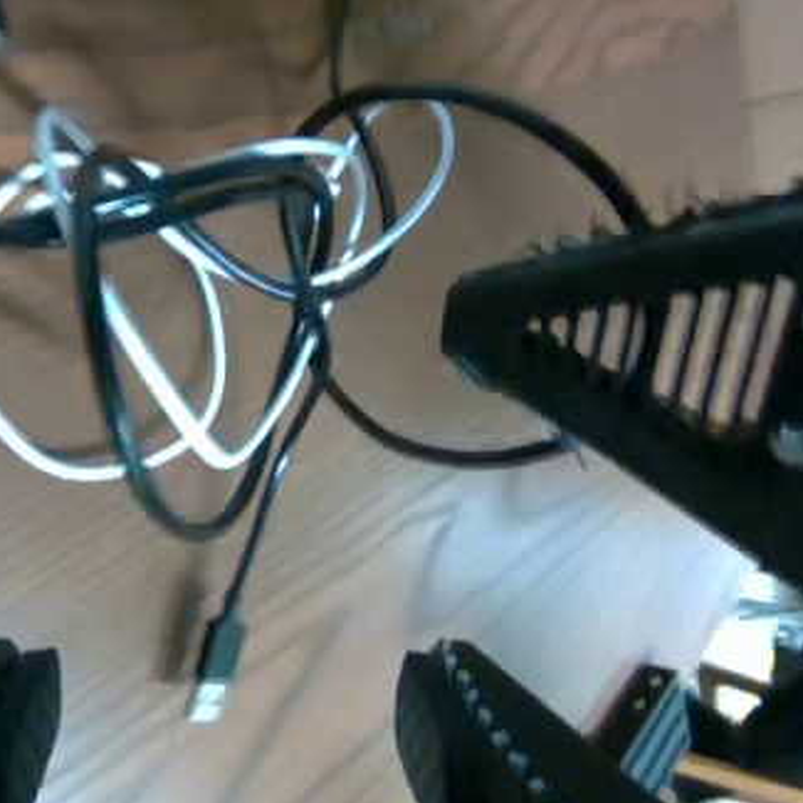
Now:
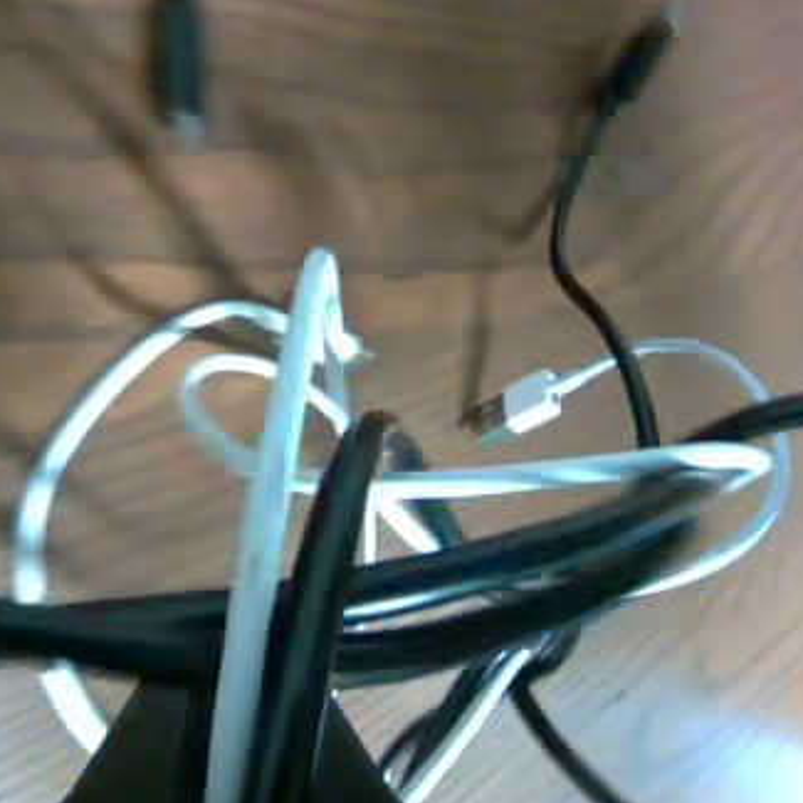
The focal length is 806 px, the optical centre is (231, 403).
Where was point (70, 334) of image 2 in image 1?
out of view
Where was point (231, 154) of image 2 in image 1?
[36, 53]
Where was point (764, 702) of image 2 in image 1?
hidden
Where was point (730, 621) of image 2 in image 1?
hidden
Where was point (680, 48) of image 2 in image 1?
out of view
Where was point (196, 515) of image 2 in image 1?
[67, 307]
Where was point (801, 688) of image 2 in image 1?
hidden
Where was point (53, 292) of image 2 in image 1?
out of view
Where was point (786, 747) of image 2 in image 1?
hidden
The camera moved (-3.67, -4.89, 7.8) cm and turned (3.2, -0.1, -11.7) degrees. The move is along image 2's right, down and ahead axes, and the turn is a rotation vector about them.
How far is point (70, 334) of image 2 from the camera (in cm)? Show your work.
Match in image 1: out of view, so can't triangulate
Estimated depth ≈ 14.7 cm
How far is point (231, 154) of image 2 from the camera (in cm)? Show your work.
Match in image 1: (36, 53)
Lens distortion: small
Without the rotation = (36, 53) rotated by (-3.2, 0.1, 11.7) degrees = (111, 74)
Disparity in x = 111 − 231 = -120 px
Pixels from centre = 111 − 231 = -120 px
Depth = (focal length × move right − pixels from centre × move ahead) ÷ disparity = (806 × (-3.67) − (-120) × 7.8) ÷ (-120) = (-2958.02 − (-936)) ÷ (-120) = -2022.02 ÷ (-120) = 16.9 cm
